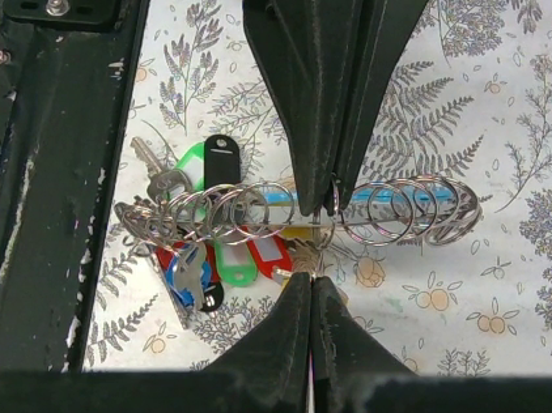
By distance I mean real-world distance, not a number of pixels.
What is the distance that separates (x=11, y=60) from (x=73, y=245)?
13.2cm

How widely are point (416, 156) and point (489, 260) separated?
7.9cm

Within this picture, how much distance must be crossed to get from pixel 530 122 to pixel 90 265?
0.29 metres

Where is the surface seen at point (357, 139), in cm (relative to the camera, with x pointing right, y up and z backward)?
(2.4, 1.9, -14.6)

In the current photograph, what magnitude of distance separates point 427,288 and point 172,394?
0.28m

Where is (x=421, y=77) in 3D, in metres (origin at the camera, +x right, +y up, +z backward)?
(0.099, 0.087, -0.344)

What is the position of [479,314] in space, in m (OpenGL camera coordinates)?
(0.118, -0.063, -0.287)

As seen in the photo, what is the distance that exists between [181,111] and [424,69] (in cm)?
16.5

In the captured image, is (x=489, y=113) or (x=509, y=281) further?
(x=489, y=113)

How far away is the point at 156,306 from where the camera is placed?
0.29 m

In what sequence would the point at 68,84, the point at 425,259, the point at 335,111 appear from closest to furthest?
the point at 335,111 → the point at 425,259 → the point at 68,84

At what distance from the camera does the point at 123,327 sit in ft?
0.93

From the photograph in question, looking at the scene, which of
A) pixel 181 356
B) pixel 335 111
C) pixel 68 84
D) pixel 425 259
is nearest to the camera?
pixel 335 111

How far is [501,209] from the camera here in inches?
12.24

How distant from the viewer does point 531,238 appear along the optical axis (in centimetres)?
30.4

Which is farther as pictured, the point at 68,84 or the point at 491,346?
the point at 68,84

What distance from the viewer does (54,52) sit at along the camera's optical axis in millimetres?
343

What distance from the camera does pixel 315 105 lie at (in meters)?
0.14

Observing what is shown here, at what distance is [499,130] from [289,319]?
0.910 feet

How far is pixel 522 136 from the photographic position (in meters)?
0.33

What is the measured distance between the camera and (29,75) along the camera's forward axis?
1.100 feet

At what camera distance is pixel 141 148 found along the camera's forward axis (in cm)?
32.0

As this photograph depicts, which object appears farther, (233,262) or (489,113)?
(489,113)
